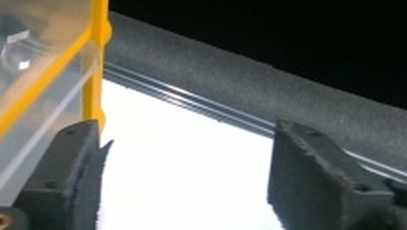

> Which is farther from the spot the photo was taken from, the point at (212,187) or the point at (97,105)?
point at (212,187)
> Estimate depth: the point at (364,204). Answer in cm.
8
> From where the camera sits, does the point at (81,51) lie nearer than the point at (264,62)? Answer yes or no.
Yes.
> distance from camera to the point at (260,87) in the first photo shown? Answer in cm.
161
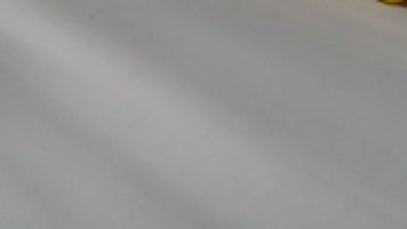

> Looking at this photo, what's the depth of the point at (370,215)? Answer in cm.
18
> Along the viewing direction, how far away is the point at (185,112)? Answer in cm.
21
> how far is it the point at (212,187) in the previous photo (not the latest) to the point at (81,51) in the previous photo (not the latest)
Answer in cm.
25
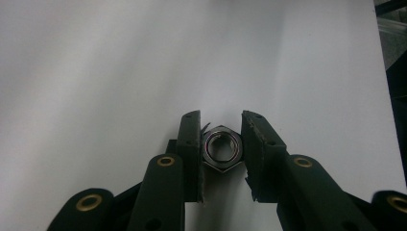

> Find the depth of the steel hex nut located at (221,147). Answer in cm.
9
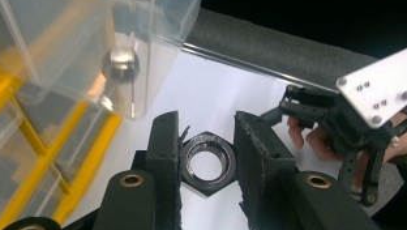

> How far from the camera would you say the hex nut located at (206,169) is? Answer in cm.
39
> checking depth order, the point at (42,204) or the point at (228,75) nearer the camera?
point at (42,204)
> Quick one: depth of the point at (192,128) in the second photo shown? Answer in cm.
21
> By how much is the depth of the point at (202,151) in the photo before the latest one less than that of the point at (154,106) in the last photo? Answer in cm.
35
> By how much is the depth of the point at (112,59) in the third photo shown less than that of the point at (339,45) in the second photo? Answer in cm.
11
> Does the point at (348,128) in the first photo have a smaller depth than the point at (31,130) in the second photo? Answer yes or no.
No.
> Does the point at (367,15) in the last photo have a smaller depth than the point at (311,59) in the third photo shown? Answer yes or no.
No.
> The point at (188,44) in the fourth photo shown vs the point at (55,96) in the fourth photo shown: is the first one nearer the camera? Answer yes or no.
No.
